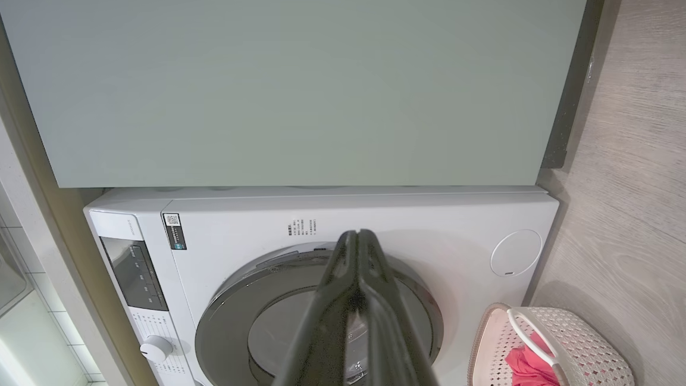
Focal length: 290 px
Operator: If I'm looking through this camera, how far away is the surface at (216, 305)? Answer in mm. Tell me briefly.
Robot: Roughly 498 mm.
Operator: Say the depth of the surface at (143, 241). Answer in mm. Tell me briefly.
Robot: It's about 493 mm away.
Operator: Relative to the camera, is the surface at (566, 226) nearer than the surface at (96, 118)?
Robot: no
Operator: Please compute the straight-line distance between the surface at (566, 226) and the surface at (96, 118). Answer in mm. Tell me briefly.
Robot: My estimate is 825 mm.
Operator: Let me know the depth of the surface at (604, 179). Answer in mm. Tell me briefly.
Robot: 478 mm or so.
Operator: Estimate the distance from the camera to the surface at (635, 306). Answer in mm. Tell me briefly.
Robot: Close to 410 mm.
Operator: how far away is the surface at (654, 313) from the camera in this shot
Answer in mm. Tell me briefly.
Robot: 380 mm or so.
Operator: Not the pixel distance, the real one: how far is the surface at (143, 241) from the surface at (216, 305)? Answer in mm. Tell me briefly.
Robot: About 162 mm, straight-line.
